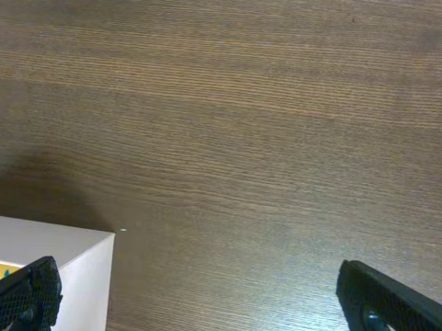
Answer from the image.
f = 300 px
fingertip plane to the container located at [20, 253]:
104mm
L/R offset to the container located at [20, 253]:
Left: 139mm
